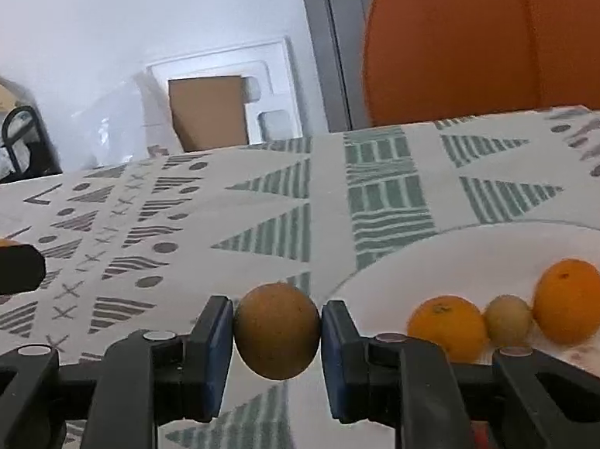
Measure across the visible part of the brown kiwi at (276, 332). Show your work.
True size ≈ 2.2 cm
Endpoints: (276, 282), (276, 380)
Size in the image = 380 - 282 = 98 px
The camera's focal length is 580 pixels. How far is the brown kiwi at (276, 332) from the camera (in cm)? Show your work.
Distance from the camera = focal length · true size / size in the image = 580 · 2.2 / 98 = 13.0 cm
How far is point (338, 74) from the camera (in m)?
1.753
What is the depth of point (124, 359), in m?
0.086
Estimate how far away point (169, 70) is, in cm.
181.0
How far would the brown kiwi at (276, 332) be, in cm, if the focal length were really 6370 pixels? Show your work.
Distance from the camera = focal length · true size / size in the image = 6370 · 2.2 / 98 = 143.0 cm
